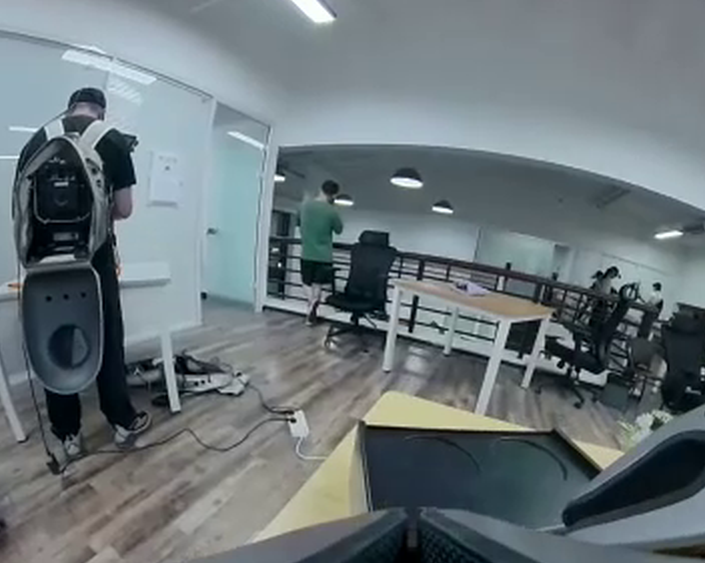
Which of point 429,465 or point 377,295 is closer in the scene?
point 429,465

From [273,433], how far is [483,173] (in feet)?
15.476

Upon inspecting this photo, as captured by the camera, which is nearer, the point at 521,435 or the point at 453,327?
the point at 521,435

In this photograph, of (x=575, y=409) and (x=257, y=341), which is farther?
(x=257, y=341)

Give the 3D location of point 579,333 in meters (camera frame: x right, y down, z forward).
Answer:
(1.890, 0.345, 2.075)

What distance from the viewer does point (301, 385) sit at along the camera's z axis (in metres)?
2.069

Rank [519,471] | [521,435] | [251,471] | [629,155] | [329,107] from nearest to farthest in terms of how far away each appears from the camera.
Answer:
[519,471]
[521,435]
[251,471]
[629,155]
[329,107]

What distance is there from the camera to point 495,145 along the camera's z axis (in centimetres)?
294.1

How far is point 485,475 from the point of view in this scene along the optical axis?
0.205 metres

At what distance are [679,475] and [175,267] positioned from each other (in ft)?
11.520

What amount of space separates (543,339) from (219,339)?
307.3cm

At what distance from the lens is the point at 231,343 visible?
2820 mm

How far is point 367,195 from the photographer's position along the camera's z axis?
17.735 feet

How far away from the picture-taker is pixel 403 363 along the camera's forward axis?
2.633 m

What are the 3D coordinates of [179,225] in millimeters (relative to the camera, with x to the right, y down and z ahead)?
(-1718, -613, 2995)

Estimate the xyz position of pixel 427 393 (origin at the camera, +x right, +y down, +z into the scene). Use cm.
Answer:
(54.7, 81.9, 207.1)

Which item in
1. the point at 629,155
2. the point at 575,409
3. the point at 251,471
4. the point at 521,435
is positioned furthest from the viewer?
the point at 629,155

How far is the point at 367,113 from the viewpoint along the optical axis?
11.584 ft

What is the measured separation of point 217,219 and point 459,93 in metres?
3.351

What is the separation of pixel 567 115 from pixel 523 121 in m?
0.466

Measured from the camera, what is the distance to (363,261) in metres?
3.170

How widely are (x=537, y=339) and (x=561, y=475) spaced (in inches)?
98.85

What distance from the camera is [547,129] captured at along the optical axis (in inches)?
106.35
